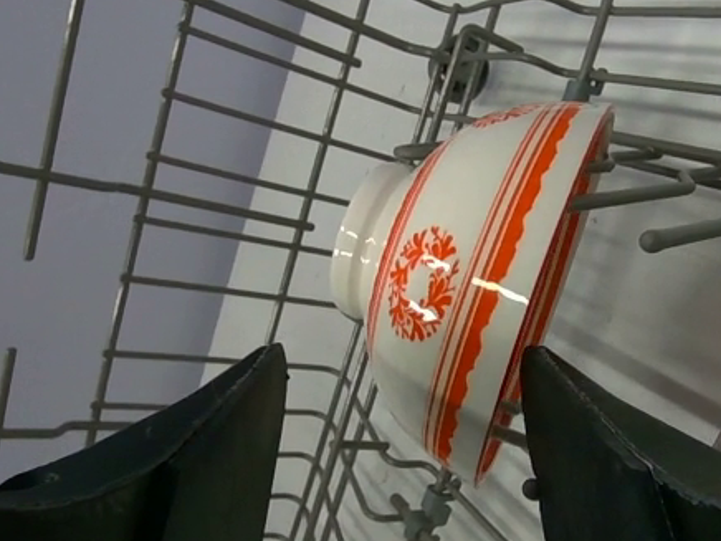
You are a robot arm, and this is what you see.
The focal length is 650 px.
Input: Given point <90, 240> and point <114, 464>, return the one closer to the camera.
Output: point <114, 464>
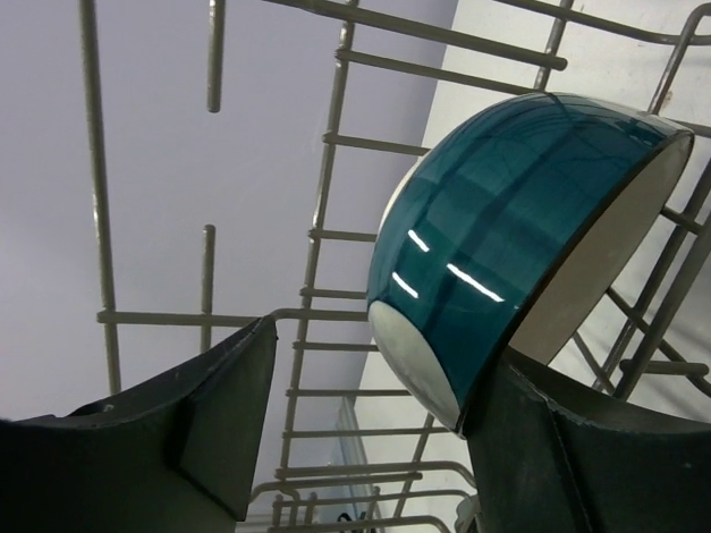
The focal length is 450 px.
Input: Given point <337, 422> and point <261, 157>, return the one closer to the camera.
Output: point <261, 157>
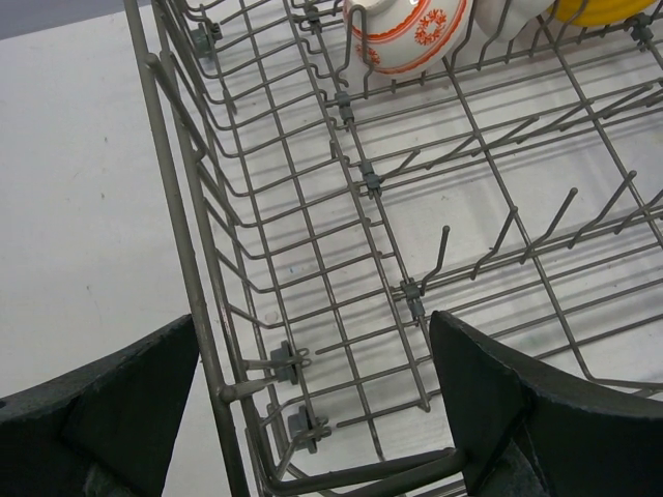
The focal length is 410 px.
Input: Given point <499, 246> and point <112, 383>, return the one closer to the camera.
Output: point <112, 383>
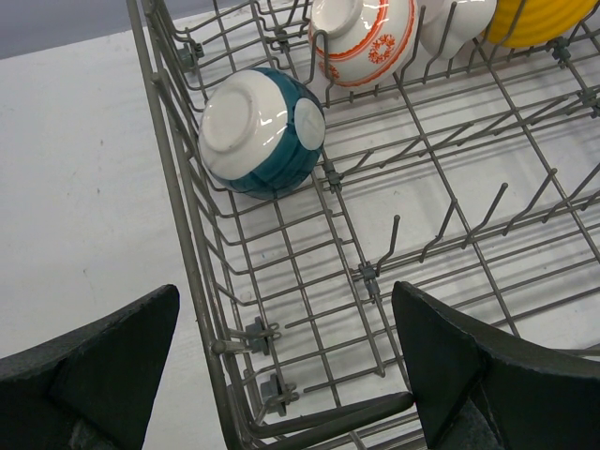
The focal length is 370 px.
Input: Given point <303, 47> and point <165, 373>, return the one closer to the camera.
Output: point <165, 373>
